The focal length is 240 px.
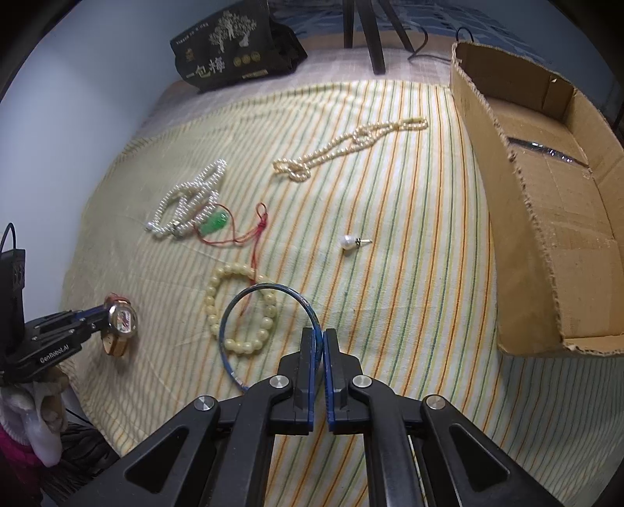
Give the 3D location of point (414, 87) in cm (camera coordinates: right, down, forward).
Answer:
(10.7, -19.5, 18.2)

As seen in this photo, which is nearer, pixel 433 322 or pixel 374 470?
pixel 374 470

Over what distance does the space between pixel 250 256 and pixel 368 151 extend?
122mm

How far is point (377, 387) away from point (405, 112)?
218 millimetres

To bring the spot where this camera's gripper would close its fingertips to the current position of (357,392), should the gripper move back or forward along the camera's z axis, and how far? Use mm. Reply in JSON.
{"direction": "back", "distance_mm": 57}

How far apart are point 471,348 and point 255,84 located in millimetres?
403

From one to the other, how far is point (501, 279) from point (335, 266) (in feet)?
0.329

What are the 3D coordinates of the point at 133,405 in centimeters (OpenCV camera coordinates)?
(-18.2, 13.5, 16.2)

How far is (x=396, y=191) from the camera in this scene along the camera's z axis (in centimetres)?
15.0

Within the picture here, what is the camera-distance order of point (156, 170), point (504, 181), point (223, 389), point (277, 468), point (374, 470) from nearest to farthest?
point (374, 470) < point (504, 181) < point (277, 468) < point (223, 389) < point (156, 170)

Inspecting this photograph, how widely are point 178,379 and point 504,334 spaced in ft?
0.731

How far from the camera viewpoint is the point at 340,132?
0.604 feet

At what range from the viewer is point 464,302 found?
117mm

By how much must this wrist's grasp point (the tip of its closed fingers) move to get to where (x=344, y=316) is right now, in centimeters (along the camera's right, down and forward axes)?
(1.7, -1.0, 0.6)

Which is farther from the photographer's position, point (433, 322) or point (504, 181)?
point (433, 322)

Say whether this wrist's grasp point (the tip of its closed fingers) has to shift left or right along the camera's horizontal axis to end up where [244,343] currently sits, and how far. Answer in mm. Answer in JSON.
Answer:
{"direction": "left", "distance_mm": 46}

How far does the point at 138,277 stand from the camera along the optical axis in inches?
8.06

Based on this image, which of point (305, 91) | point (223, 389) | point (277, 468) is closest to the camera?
point (277, 468)

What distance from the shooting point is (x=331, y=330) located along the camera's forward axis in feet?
0.382

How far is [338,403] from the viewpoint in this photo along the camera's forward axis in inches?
2.78

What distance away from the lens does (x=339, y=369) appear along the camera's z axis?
85 mm

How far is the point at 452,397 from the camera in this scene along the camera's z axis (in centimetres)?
10.2

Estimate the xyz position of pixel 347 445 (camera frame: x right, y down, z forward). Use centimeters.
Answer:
(1.9, 10.0, 11.0)

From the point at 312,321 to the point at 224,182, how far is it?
158mm

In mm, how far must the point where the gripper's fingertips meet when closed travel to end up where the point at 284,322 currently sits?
25

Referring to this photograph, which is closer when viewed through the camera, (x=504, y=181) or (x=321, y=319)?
(x=504, y=181)

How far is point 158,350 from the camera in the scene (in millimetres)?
170
